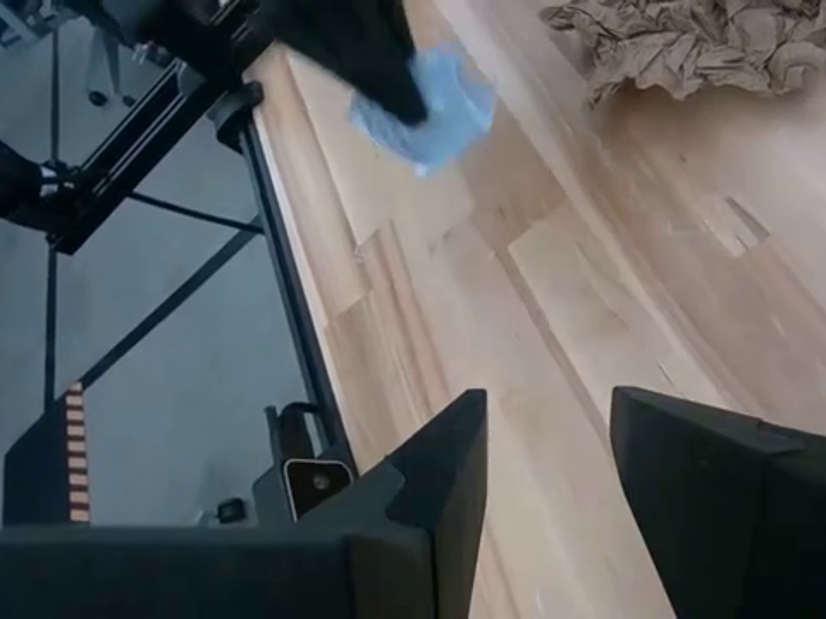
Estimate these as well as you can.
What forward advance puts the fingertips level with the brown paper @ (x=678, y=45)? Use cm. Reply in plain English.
In the gripper's forward direction, the gap from the tips to the brown paper @ (x=678, y=45) measures 19.7 cm.
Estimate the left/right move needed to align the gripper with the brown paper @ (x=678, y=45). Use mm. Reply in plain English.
Lining my fingers up with the brown paper @ (x=678, y=45) takes a sideways move of 76 mm to the right.
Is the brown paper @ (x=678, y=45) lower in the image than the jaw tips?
No.
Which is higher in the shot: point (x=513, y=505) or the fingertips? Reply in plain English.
The fingertips are higher in the shot.
